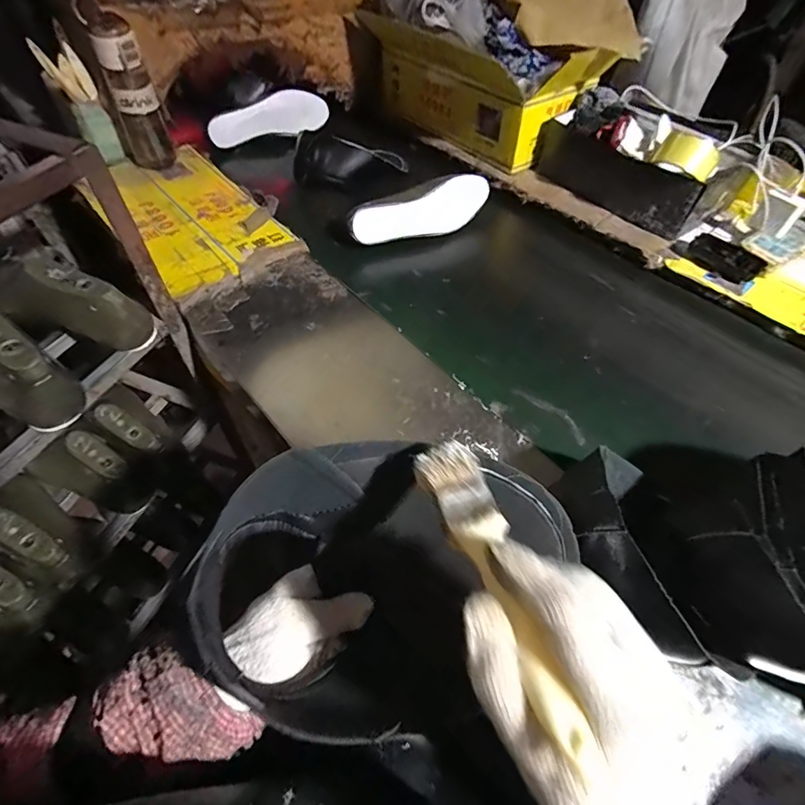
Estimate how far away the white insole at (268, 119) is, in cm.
99.8
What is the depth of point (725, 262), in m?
0.711
